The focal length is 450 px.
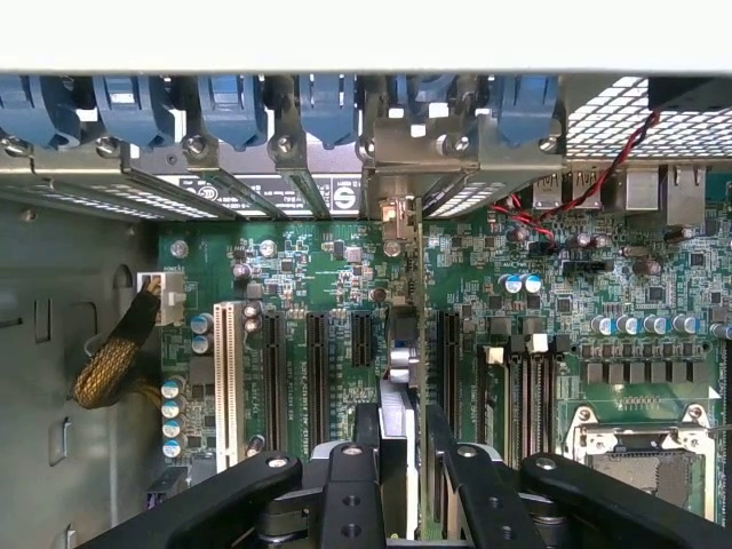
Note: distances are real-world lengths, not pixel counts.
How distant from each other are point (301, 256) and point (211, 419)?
0.289 ft

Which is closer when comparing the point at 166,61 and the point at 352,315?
the point at 166,61

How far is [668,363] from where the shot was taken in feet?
0.700

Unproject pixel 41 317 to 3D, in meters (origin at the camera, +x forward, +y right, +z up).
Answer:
(0.145, -0.105, -0.012)

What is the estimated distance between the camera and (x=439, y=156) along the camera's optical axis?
4.19 inches

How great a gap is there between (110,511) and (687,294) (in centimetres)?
27.9

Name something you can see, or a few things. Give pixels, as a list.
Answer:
- gpu (400, 379)

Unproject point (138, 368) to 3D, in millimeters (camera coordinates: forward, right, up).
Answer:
(197, -100, -39)

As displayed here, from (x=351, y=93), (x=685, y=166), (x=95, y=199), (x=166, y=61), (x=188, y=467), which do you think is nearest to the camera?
(x=166, y=61)

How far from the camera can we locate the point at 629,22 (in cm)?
6.3

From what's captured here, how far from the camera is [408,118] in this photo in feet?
0.341

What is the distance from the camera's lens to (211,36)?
0.198 feet

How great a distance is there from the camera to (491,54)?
0.062 meters

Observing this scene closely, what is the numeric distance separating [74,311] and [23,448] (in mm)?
47

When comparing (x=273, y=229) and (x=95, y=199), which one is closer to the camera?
(x=95, y=199)

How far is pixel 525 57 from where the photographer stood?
62mm

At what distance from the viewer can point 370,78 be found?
96 mm

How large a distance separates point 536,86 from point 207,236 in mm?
166
